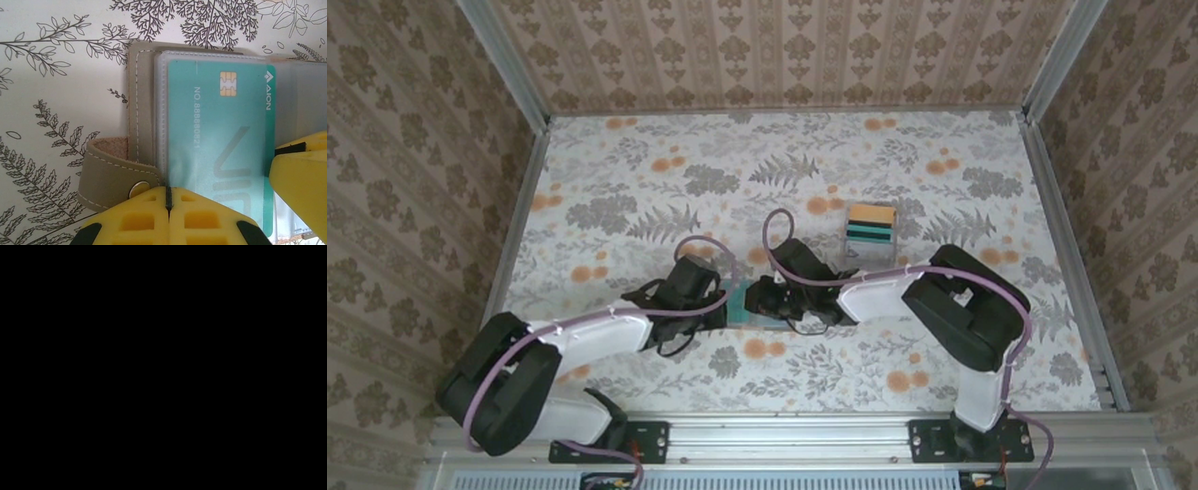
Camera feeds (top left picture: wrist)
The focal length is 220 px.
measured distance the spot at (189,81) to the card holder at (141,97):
2.2 cm.
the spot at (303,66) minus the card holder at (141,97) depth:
2.1 cm.
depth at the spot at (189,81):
9.2 cm.
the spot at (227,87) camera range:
9.7 cm.
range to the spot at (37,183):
8.5 cm.
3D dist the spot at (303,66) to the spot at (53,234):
14.6 cm.
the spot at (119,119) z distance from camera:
9.5 cm.
